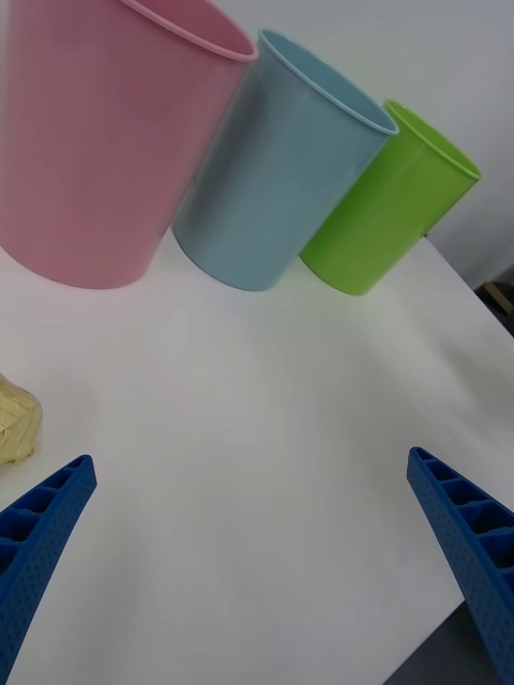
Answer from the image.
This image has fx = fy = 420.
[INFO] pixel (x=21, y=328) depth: 319 mm
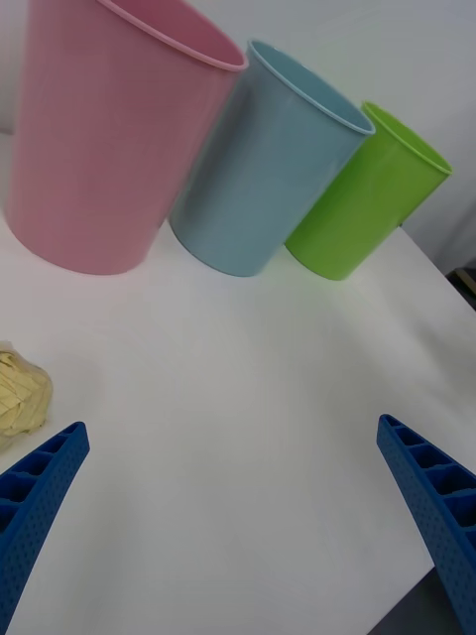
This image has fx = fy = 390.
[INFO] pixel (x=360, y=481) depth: 384 mm
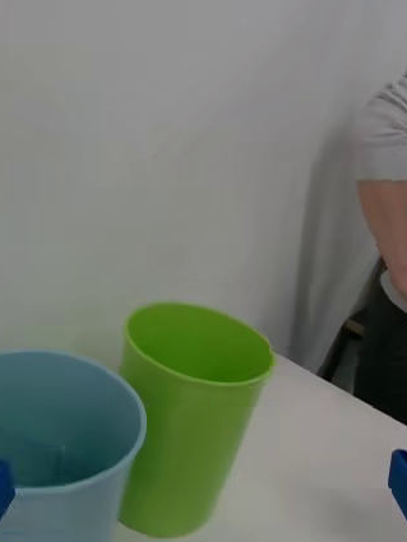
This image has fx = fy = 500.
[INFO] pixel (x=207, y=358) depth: 627 mm
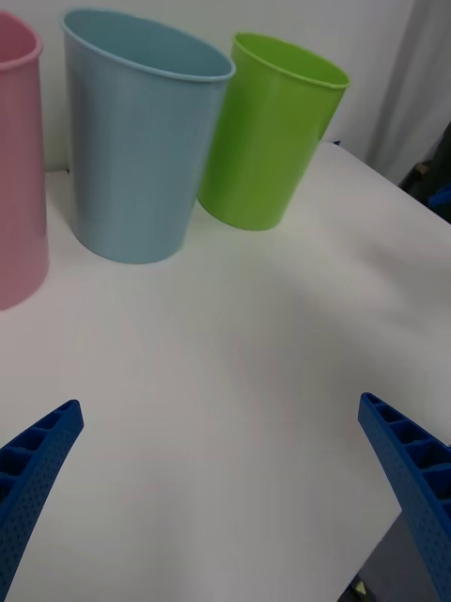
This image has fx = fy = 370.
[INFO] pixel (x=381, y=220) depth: 736 mm
